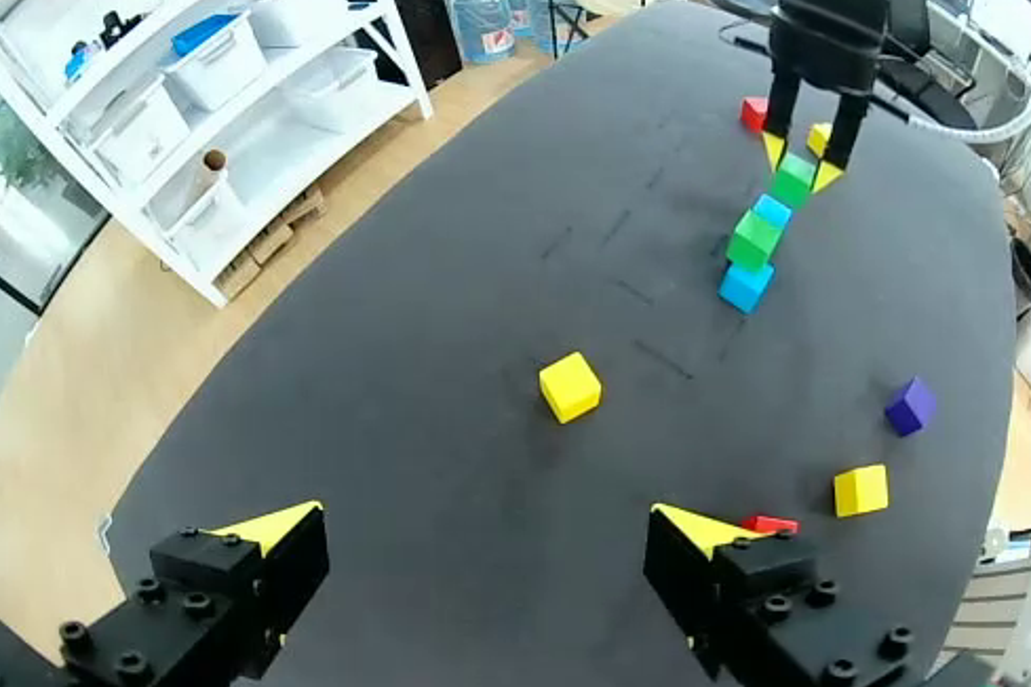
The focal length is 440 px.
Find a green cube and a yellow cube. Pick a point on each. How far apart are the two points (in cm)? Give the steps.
Green cube: at (751, 245), depth ≈ 26.4 cm
Yellow cube: at (570, 382), depth ≈ 27.7 cm
Difference across the image ≈ 16.2 cm
Depth difference = 27.7 - 26.4 = 1.3 cm
Distance = √(difference across the image² + depth difference²) = √(16.2² + 1.3²) = 16.3 cm
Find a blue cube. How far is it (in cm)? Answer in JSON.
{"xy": [743, 287], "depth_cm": 28.6}
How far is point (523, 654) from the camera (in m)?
0.23
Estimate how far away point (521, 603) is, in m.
0.25
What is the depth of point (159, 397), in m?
1.34
